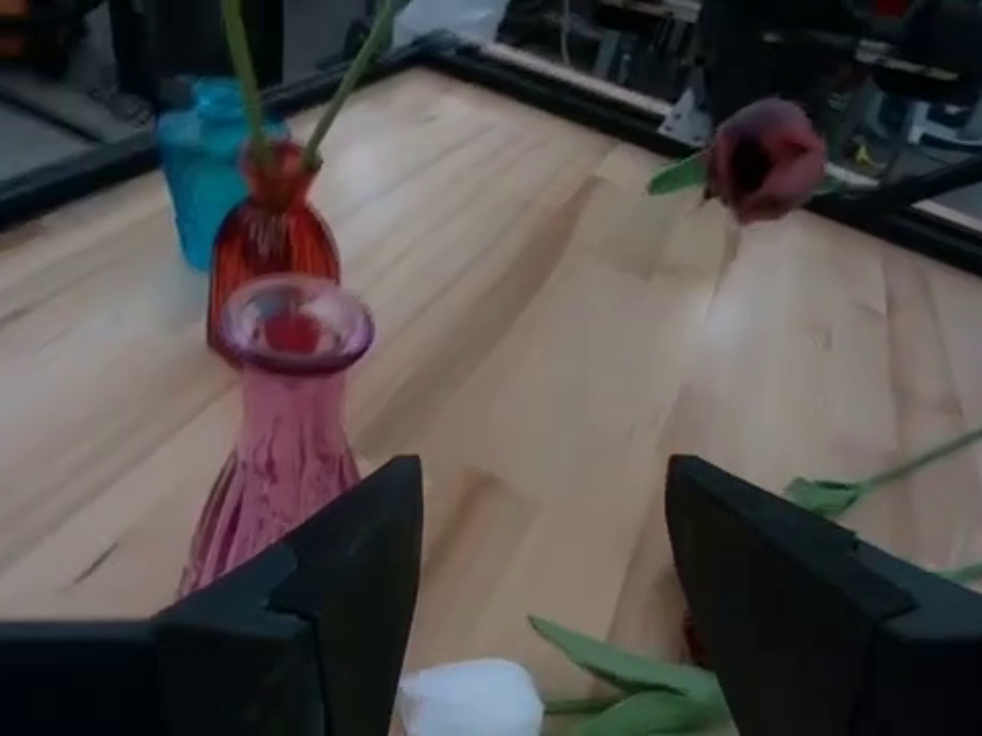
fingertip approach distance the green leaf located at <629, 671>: 95 millimeters.
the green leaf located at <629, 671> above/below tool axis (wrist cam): 131 millimeters down.
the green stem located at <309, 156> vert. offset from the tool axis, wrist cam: 46 millimeters up.
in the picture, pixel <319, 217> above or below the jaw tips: Above.
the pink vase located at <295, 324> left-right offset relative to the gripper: 55 millimeters to the left.
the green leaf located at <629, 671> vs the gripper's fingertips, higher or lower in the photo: Lower.
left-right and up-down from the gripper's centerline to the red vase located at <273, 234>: 108 millimeters to the left and 13 millimeters up.
